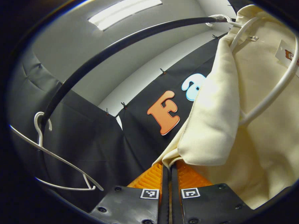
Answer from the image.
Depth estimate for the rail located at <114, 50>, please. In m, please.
0.143 metres

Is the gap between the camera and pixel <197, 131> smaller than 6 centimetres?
no

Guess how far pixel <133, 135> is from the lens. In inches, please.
37.2 inches

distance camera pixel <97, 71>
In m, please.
1.621 metres

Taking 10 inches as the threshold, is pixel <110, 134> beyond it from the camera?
yes

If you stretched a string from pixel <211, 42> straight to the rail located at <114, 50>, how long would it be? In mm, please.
1176 millimetres

